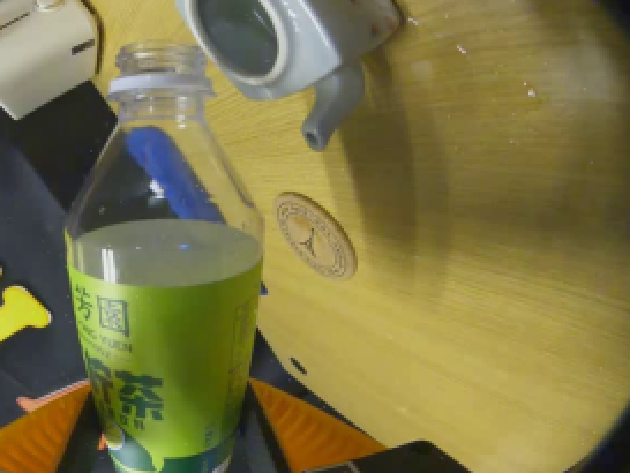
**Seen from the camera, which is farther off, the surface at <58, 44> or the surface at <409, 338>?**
surface at <409, 338>

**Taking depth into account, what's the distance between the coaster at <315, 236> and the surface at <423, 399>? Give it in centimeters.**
30.8

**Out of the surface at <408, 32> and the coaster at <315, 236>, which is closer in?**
surface at <408, 32>

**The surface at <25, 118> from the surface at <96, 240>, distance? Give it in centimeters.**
50.3

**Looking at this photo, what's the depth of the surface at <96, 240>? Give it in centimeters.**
7.4

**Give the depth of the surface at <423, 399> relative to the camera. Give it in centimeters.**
43.0

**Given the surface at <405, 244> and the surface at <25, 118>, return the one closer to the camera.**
surface at <405, 244>

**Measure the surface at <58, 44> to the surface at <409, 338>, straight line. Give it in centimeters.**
50.8

